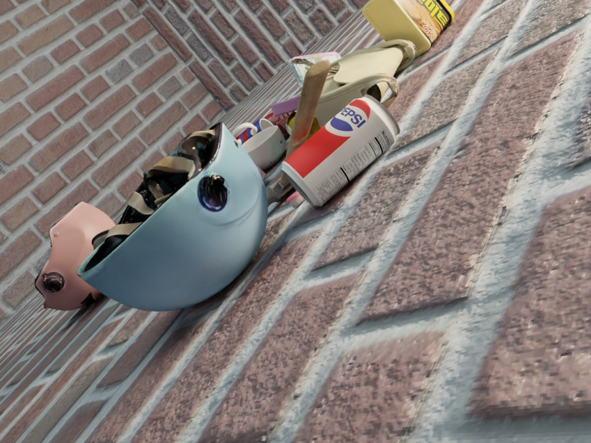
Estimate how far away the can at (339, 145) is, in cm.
75.4
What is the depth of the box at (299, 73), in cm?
121.9
